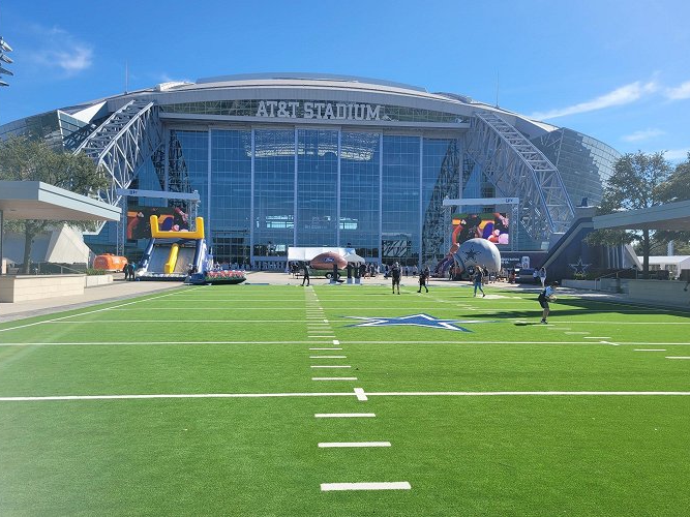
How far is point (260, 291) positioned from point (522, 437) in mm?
28781

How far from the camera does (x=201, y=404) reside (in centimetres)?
698

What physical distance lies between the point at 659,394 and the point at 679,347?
5.17 metres

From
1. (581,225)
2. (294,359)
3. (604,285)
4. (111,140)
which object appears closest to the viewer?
(294,359)

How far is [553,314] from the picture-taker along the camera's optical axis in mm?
19593

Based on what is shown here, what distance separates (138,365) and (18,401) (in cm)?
262

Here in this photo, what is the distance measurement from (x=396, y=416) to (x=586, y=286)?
3775 cm

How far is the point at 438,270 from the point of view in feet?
210

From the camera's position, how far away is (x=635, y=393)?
7.69 m

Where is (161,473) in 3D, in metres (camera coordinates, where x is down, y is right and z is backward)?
(1.80, -1.53, -4.71)

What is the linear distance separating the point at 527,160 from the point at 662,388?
237 ft

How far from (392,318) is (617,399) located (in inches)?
406

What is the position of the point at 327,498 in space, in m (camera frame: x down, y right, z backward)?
(1.80, -0.13, -4.20)

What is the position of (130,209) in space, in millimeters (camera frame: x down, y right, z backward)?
(-5150, -22458, -58960)

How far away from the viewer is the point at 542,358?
10.6m

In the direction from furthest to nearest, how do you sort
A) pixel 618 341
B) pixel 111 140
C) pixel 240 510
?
pixel 111 140 → pixel 618 341 → pixel 240 510

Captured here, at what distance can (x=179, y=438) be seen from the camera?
18.4 ft

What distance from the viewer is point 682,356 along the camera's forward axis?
10817mm

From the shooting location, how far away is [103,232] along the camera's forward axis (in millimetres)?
78972

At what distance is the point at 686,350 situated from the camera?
1162 cm

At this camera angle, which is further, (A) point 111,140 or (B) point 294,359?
(A) point 111,140

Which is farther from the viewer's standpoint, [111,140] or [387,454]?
[111,140]

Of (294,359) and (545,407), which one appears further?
(294,359)
